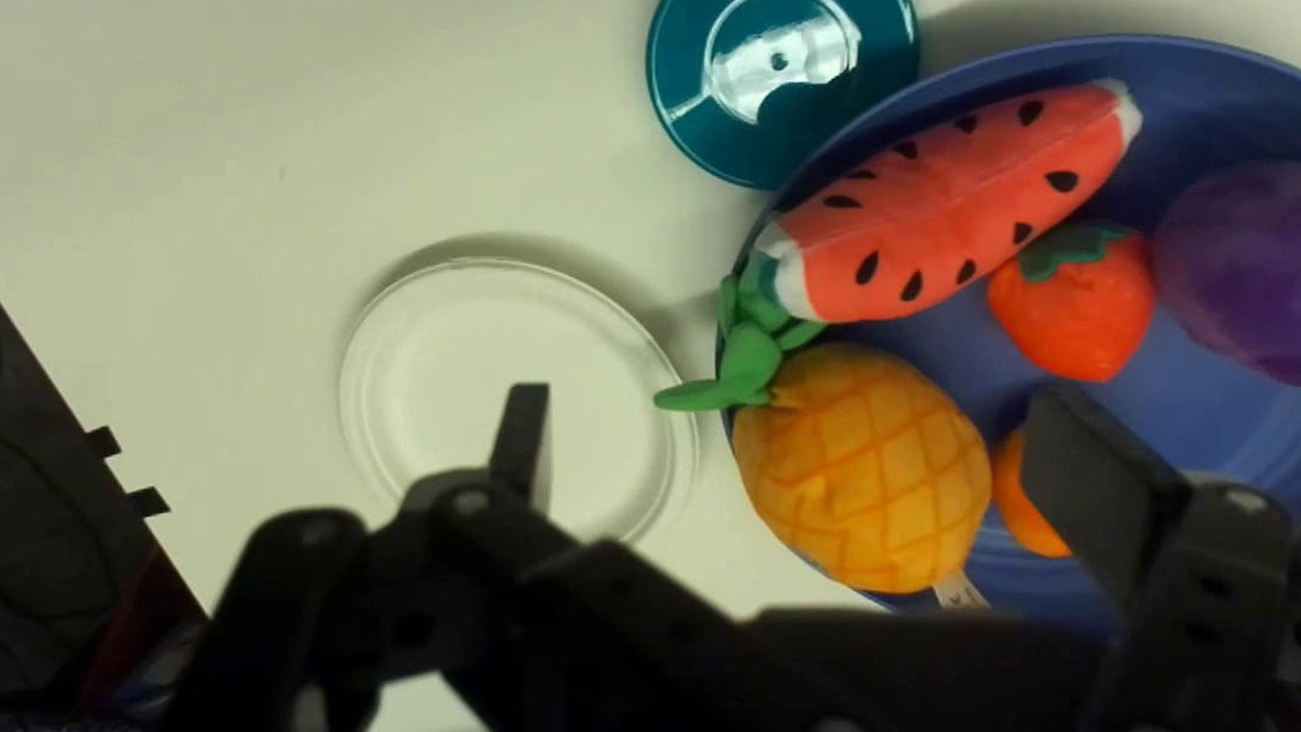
How about the watermelon slice, does it exceed 30 millimetres across?
[A] Yes
[B] No
A
So how long's the watermelon slice?
[A] 266 millimetres
[B] 131 millimetres
B
Which object lies further away from the lens, the teal lid or the purple toy?
[A] the teal lid
[B] the purple toy
A
Please give distance of the purple toy near x=1274, y=271 from the red strawberry near x=1075, y=302.
[A] 54 millimetres
[B] 34 millimetres
A
